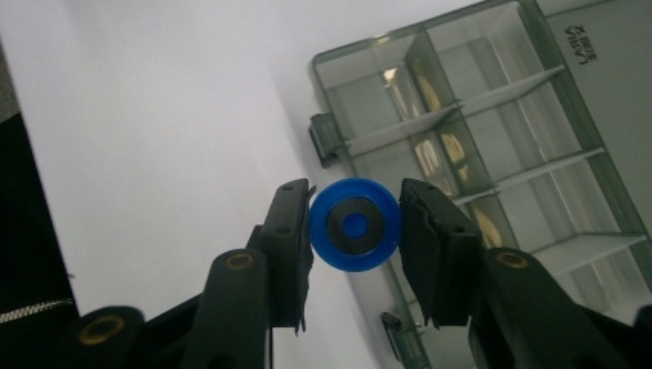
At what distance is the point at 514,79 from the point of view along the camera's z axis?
219mm

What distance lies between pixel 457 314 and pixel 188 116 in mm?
192

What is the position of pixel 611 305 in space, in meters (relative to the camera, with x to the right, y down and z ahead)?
(0.176, 0.074, 0.204)

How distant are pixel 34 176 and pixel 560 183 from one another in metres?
0.379

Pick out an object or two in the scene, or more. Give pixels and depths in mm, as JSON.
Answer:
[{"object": "blue disc", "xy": [354, 226], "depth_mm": 90}]

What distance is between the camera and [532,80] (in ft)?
0.589

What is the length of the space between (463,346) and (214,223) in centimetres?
16.6

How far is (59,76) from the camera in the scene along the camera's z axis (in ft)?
0.685

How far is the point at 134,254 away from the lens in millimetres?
197

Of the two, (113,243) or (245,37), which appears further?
(245,37)

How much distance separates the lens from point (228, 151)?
0.681ft

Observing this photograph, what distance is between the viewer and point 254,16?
0.221 meters

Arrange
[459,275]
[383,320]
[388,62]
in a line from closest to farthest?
[459,275] < [383,320] < [388,62]

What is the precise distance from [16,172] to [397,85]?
11.65 inches

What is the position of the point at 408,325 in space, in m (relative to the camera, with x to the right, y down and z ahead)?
(0.039, 0.067, 0.159)

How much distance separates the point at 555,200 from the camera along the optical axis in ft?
0.691

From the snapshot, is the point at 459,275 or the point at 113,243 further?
the point at 113,243

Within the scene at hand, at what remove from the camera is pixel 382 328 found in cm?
19.7
